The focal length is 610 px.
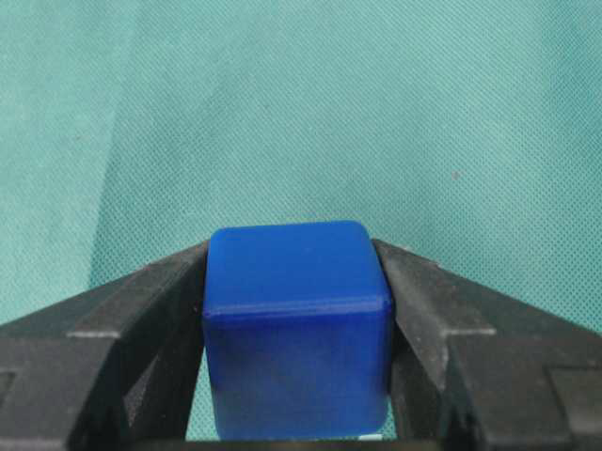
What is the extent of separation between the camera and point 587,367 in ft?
0.274

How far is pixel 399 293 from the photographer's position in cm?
12.5

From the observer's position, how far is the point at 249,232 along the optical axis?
0.473ft

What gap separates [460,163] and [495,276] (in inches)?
1.69

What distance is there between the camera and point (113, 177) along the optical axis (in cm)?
22.4

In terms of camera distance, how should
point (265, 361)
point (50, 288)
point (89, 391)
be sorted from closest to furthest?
point (89, 391) → point (265, 361) → point (50, 288)

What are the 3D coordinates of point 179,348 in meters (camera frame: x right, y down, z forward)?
(-0.025, 0.024, 0.130)

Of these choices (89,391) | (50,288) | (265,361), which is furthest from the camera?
(50,288)

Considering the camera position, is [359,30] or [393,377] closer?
[393,377]

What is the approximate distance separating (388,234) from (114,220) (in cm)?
9.7

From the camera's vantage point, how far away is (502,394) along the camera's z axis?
3.22 inches

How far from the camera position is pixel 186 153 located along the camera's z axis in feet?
0.737

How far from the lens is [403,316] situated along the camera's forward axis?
4.74 inches

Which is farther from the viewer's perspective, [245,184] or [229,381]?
[245,184]

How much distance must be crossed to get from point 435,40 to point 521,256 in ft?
0.291

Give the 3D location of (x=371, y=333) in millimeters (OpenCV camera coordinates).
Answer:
(15, 20, 124)

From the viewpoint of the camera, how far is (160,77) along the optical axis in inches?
9.19

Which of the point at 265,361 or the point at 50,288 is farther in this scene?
the point at 50,288

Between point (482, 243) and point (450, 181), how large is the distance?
0.025 metres

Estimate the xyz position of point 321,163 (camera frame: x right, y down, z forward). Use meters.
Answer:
(0.009, -0.025, 0.220)

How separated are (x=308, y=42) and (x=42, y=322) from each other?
0.552 ft

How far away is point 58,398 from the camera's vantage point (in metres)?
0.080

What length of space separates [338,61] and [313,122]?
0.027 m
